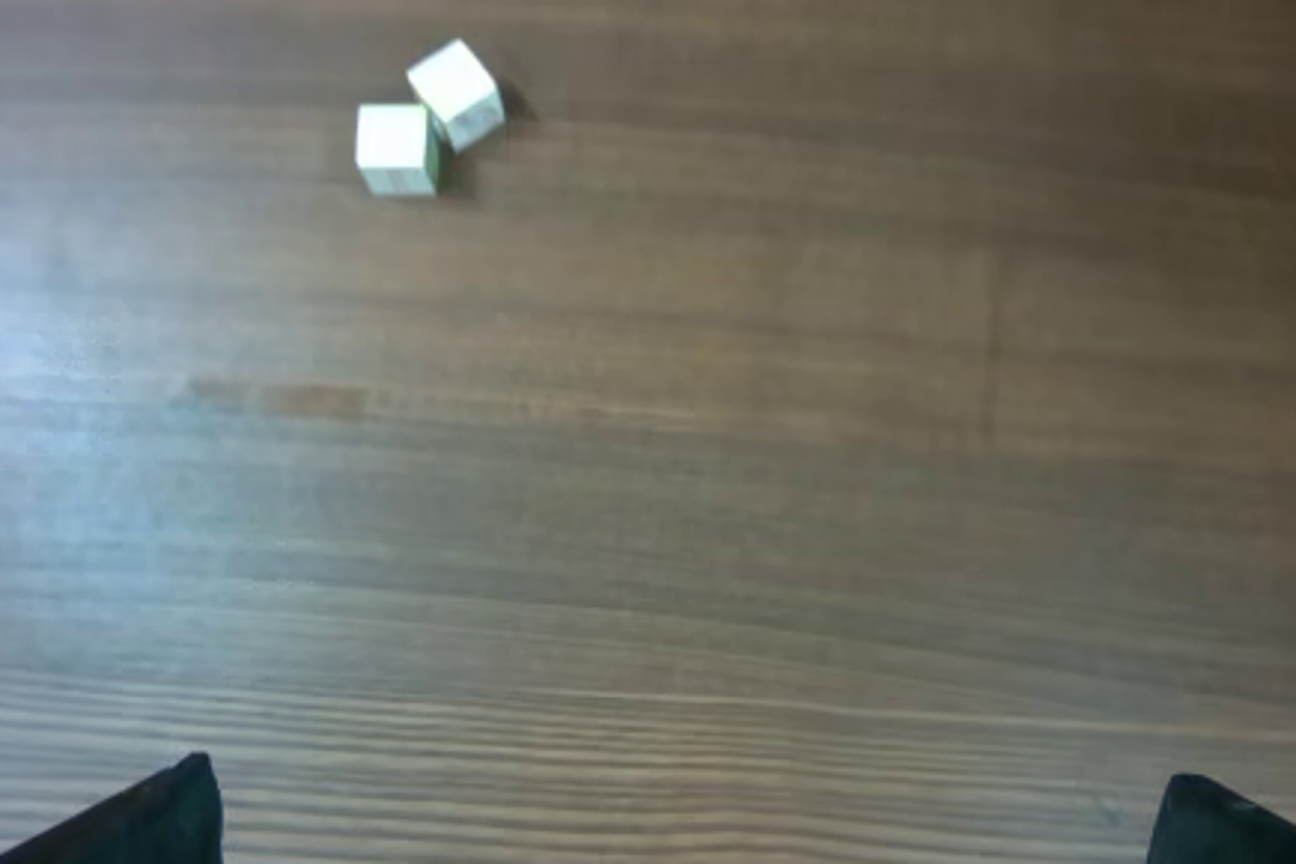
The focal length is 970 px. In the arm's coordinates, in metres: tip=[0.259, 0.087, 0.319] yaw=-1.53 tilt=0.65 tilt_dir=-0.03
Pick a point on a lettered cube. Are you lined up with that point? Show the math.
Lettered cube: pixel (400, 150)
Where the gripper would land, going straight down: (646, 711)
Gap right in the image ~ -0.115 m
Gap up in the image ~ 0.246 m
Image right, in the arm's axes = (cos(yaw), sin(yaw)) = (cos(-1.53), sin(-1.53)) = (0.041, -0.999)
Image up, in the arm's axes = (-sin(yaw), cos(yaw)) = (0.999, 0.041)
Move = gap right * image right + gap up * image up = -0.115 * (0.041, -0.999) + 0.246 * (0.999, 0.041) = (0.241, 0.125) m
Target = tip + move = (0.259, 0.087) + (0.241, 0.125) = (0.500, 0.212) m
Length of the move = sqrt(0.241**2 + 0.125**2) = 0.271 m
Lined up (within 0.02 m)? 0.271 >= 0.02, so no
